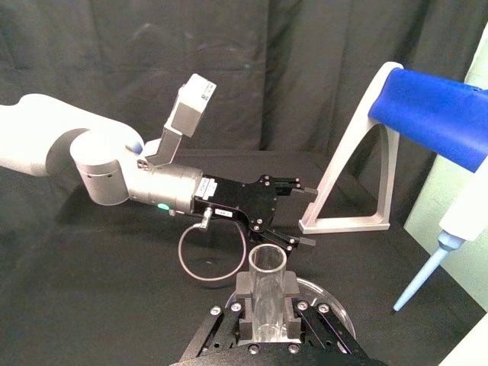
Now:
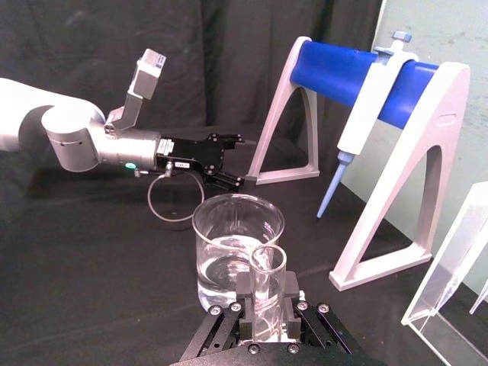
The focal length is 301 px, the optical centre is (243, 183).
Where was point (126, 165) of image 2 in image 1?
[159, 205]
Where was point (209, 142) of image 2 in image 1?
[259, 187]
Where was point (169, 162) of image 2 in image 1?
[208, 209]
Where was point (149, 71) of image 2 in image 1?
[192, 104]
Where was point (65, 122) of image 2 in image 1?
[95, 152]
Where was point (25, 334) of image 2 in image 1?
out of view
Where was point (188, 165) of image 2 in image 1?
[231, 214]
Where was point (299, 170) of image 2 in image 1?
[364, 220]
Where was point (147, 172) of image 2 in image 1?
[183, 213]
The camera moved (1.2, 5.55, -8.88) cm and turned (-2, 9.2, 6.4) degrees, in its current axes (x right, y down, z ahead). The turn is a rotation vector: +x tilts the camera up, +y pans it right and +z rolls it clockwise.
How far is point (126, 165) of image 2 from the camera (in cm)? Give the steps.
Same point in image 1: (159, 205)
Lens distortion: small
Without the rotation = (159, 205) rotated by (2, -9.2, -6.4) degrees = (107, 208)
Shift in y = 208 - 165 = 43 px
Pixels from centre = 208 - 183 = 25 px
Depth = (focal length * move down - pixels from centre * move ahead) / shift = (301 * 5.55 - 25 * (-8.88)) / 43 = (1670.55 - (-222)) / 43 = 1892.55 / 43 = 44.0 cm
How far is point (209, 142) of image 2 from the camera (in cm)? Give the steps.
Same point in image 1: (259, 187)
Lens distortion: small
Without the rotation = (259, 187) rotated by (2, -9.2, -6.4) degrees = (210, 177)
Shift in y = 177 - 142 = 35 px
Pixels from centre = 177 - 183 = -6 px
Depth = (focal length * move down - pixels from centre * move ahead) / shift = (301 * 5.55 - (-6) * (-8.88)) / 35 = (1670.55 - 53.28) / 35 = 1617.27 / 35 = 46.2 cm
